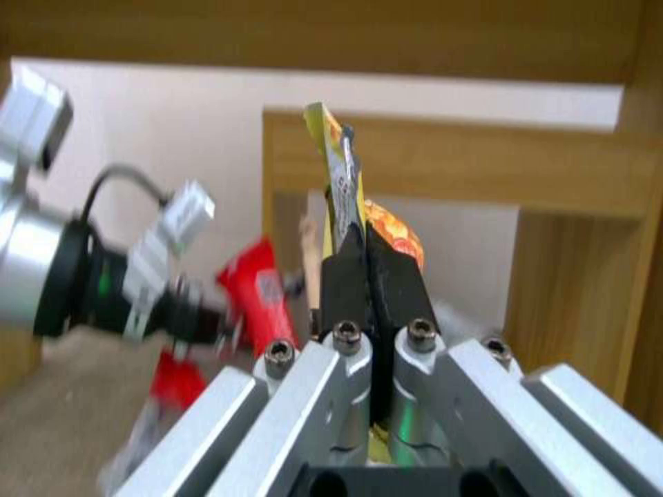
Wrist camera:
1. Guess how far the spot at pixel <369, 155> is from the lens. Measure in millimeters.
approx. 483 mm
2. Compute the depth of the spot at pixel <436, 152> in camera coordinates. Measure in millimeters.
approx. 475 mm
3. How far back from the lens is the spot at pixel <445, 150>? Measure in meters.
approx. 0.473 m
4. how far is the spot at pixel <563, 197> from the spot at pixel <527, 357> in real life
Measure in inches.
approx. 13.7 in
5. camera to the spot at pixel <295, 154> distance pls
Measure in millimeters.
approx. 473 mm
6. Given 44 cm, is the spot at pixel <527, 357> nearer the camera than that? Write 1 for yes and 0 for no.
0
